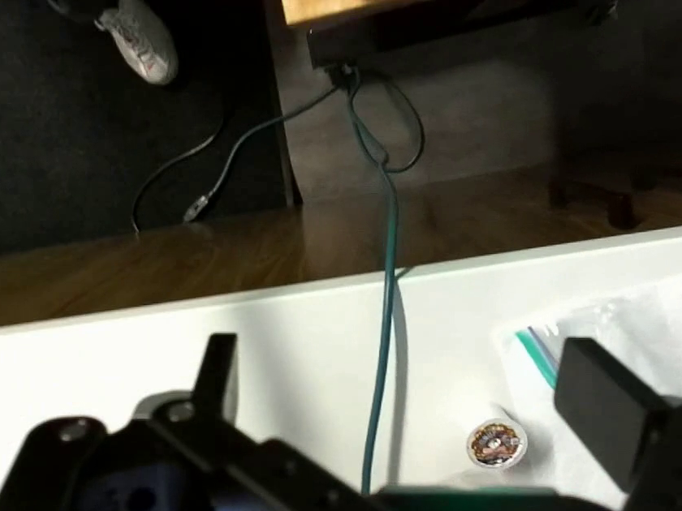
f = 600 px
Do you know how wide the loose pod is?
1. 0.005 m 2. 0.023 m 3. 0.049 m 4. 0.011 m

3. 0.049 m

